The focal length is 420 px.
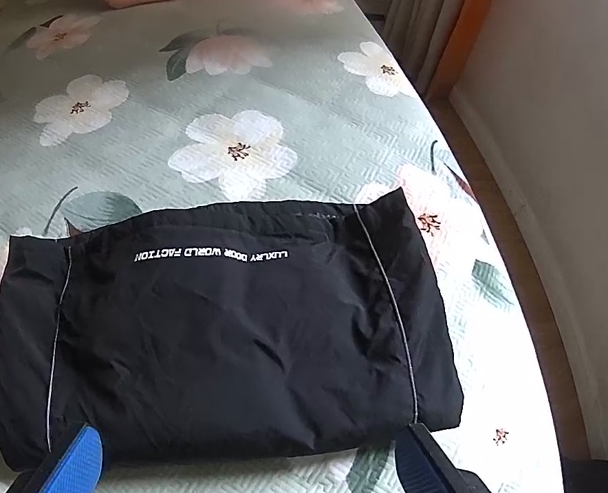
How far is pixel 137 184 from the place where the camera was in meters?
0.606

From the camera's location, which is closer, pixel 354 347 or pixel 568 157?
pixel 354 347

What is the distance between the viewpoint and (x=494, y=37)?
1247mm

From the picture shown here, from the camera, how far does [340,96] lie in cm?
76.1

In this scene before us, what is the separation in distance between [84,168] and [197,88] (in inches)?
10.21

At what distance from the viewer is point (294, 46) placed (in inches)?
33.01

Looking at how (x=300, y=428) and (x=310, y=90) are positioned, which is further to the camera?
(x=310, y=90)

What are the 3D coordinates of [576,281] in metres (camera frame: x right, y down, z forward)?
(0.819, 0.067, 1.072)

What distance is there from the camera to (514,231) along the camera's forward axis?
4.330 feet

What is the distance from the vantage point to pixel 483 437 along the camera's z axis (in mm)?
475

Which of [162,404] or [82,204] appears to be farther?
[82,204]

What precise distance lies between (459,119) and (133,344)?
1.570 metres

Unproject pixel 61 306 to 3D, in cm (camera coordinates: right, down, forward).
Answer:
(-27.7, 6.2, 42.3)

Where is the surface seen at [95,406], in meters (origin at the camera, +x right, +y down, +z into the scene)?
(-0.208, 0.156, 0.362)

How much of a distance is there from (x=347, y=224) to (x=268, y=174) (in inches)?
6.92

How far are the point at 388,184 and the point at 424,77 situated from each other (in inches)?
43.56

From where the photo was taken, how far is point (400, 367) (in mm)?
430

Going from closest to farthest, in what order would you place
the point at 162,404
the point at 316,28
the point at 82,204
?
the point at 162,404, the point at 82,204, the point at 316,28

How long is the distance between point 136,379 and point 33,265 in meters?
0.210

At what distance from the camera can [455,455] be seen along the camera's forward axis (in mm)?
458

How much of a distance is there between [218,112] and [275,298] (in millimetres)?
410

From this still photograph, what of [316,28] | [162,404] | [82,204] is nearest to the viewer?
[162,404]

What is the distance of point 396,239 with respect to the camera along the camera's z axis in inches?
19.56
